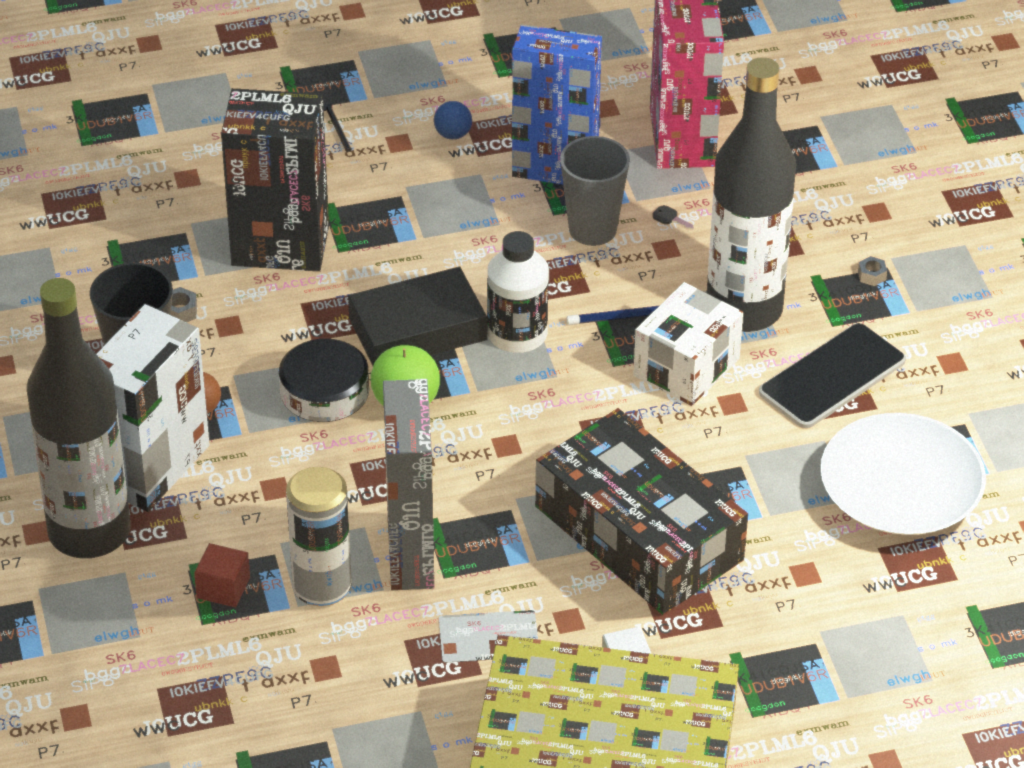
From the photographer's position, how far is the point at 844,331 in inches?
123.20

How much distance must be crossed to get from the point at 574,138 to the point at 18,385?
0.608 m

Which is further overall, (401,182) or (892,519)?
(401,182)

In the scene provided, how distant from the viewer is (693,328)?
3052mm

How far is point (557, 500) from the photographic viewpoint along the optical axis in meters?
2.937

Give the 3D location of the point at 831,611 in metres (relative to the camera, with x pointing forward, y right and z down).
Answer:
(2.891, 0.286, 0.203)

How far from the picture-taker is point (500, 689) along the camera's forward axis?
2751 mm

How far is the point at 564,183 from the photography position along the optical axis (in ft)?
10.443

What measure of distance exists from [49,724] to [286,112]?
65.8 centimetres

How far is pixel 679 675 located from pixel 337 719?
0.300 meters

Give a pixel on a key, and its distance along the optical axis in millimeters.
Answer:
[669, 217], 3250 millimeters

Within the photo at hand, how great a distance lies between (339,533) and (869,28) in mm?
976

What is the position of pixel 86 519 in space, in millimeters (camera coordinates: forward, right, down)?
(2893, -381, 121)

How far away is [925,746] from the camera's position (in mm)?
2784

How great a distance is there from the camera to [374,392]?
9.974 ft

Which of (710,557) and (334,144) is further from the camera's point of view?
(334,144)

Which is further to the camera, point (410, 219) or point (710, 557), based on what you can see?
point (410, 219)

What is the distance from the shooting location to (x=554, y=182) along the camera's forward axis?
3.288 metres
